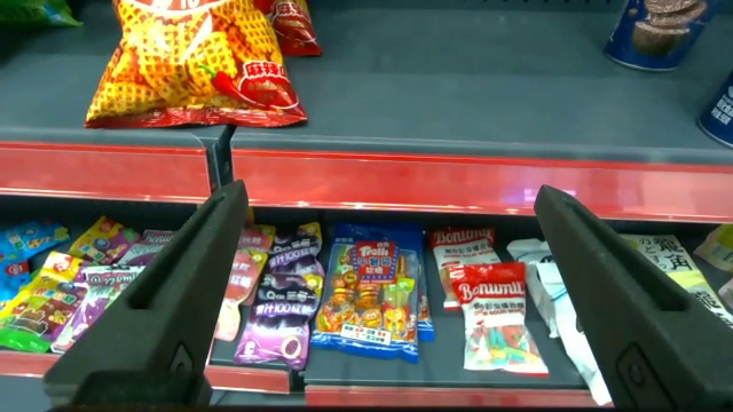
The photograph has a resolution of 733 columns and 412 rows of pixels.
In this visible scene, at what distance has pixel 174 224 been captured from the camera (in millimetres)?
693

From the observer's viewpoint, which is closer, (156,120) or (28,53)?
(156,120)

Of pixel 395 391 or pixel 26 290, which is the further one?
pixel 26 290

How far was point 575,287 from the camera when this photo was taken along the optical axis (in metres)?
0.101

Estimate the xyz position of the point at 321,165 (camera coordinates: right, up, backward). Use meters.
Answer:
(-0.028, 0.031, -0.244)

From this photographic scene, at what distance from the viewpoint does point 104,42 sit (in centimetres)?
36.2

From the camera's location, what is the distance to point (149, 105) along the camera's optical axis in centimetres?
24.6

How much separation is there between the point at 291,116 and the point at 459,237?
464 millimetres

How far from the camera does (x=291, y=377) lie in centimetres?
52.0

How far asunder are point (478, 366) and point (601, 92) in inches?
15.91

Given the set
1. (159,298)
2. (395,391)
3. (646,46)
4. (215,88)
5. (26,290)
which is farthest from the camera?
(26,290)

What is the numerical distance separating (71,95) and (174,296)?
0.306 m

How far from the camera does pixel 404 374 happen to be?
20.57 inches

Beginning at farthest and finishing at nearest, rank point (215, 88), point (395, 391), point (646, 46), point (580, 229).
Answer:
point (395, 391)
point (646, 46)
point (215, 88)
point (580, 229)

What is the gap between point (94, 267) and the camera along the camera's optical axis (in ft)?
1.988

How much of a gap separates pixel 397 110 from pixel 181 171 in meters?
0.160

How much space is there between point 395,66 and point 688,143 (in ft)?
0.762

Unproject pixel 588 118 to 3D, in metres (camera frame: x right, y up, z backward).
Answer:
(0.171, 0.073, -0.284)

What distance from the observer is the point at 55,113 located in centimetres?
26.9

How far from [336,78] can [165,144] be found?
0.482 feet

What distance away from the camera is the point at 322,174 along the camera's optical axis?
0.246 m

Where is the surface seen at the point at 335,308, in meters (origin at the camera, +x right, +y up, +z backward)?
(-0.044, -0.140, -0.552)

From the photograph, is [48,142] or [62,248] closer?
[48,142]
